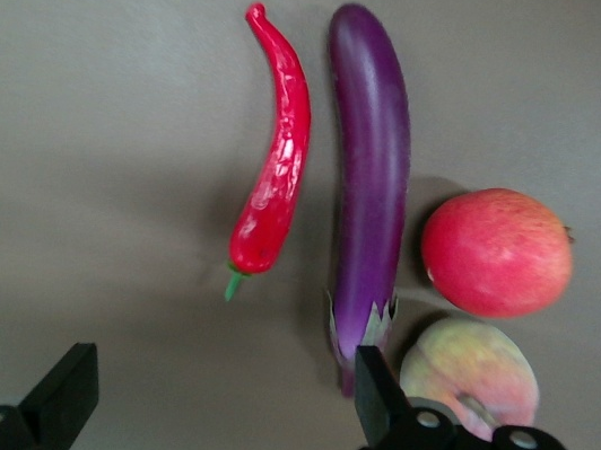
- With y measured upward from the image's bottom edge, which of the eggplant or the fruit seen at (496, 246) comes first when sorting by y descending? Format: JSON
- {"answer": "the eggplant"}
- Hauling the eggplant over to the red chili pepper seen at (266, 220), which side of the eggplant is the trailing side, right or left? Format: JSON
- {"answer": "right"}
- In a horizontally flipped copy of this photo, which side of the fruit seen at (496, 246) would the eggplant be on: right or left? Format: JSON
- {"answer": "right"}
- Which side edge of the image does the red chili pepper seen at (266, 220) fail to be nearer to than the fruit seen at (496, 246), left or right? Format: JSON
- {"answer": "right"}
